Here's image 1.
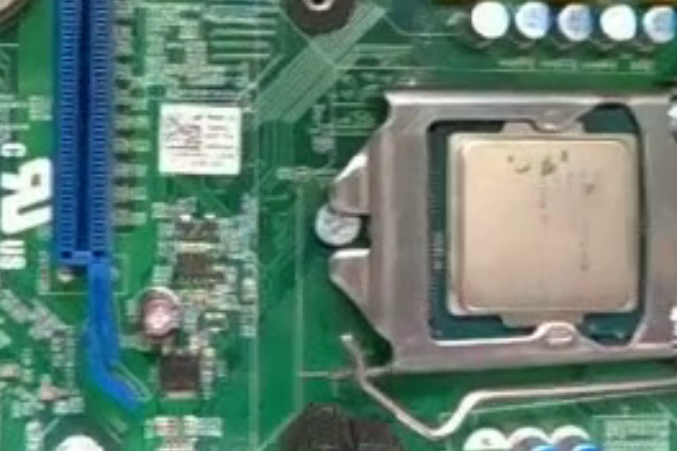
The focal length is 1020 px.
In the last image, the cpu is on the right.
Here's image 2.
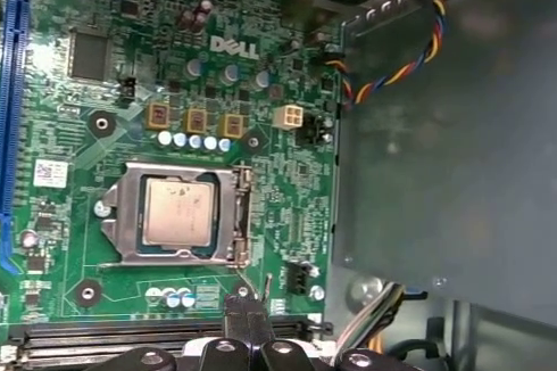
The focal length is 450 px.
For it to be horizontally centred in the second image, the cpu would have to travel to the right.
